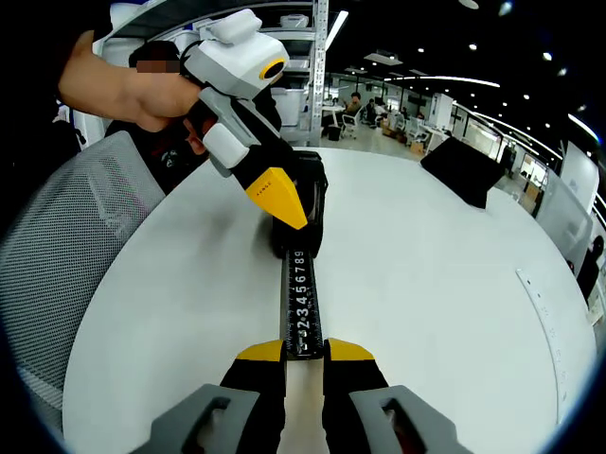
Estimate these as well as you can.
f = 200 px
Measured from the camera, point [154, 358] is 0.10m away.
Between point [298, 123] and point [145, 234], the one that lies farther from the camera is point [298, 123].
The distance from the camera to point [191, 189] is 0.31m.
